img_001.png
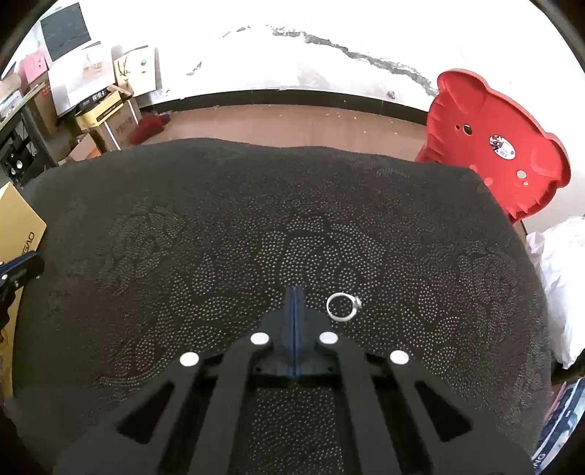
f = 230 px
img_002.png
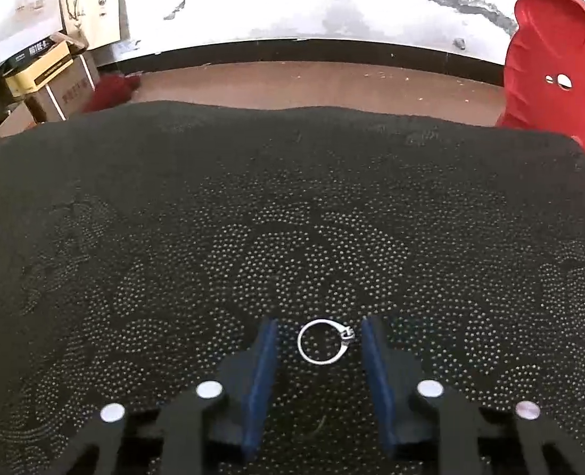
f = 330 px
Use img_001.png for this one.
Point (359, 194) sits 19.2 centimetres from the camera.
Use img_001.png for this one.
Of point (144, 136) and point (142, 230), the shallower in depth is point (142, 230).
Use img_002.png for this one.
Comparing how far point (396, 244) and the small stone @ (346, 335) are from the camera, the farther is point (396, 244).
